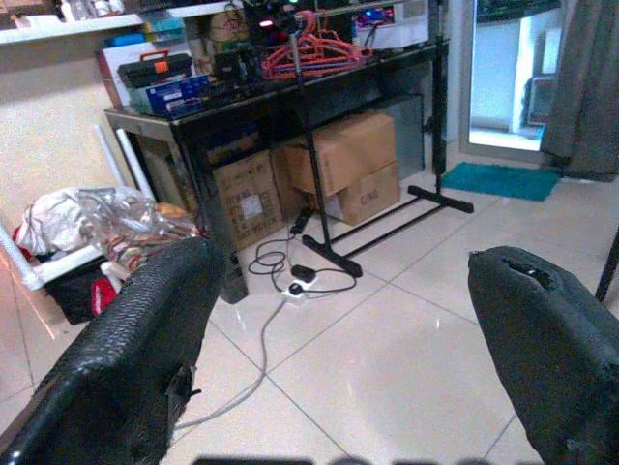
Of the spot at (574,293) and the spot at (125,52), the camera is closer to the spot at (574,293).
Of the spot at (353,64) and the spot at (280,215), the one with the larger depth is the spot at (280,215).
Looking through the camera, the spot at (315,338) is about 1.20 metres away.
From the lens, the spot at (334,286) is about 1.40 metres away.
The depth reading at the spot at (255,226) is 1.70 metres.
